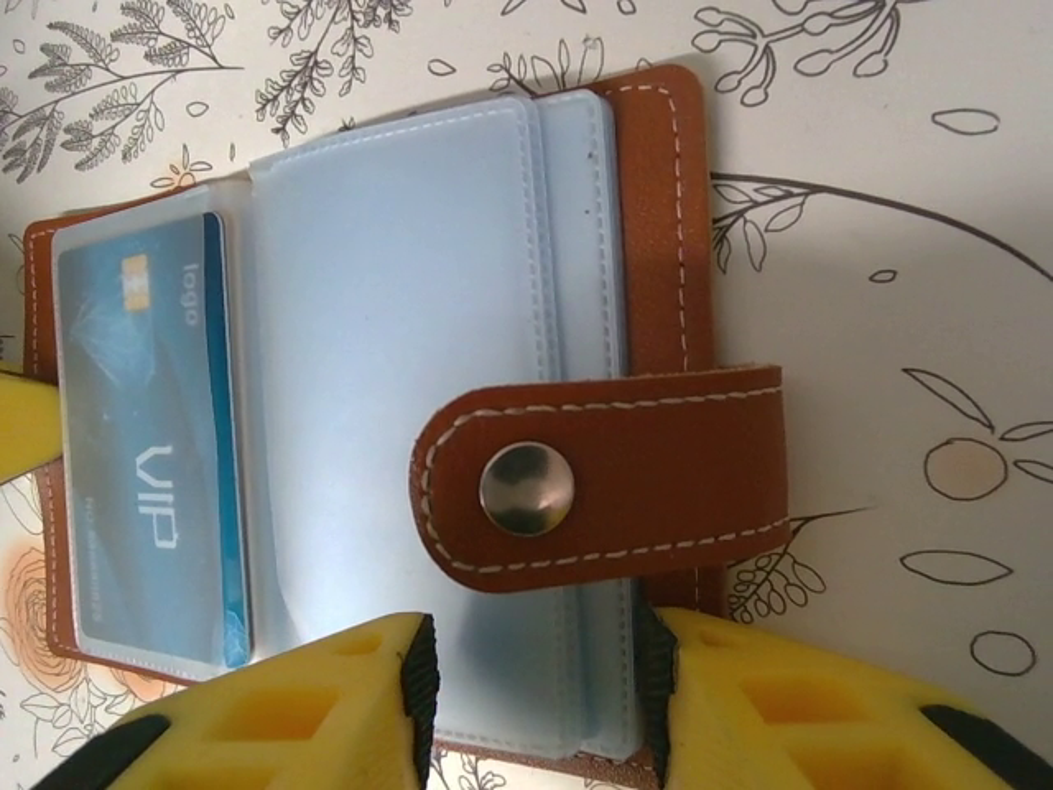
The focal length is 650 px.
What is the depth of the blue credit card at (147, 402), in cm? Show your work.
Actual span ≈ 8.5 cm
Endpoints: (136, 232), (165, 654)
Span in pixels = √((165 − 136)² + (654 − 232)²) = 423 px
Distance from the camera = focal length × actual span / span in pixels = 650 × 8.5 / 423 = 13.1 cm
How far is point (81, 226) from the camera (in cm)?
13.7
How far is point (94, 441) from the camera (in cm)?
13.6
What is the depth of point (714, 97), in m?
0.088
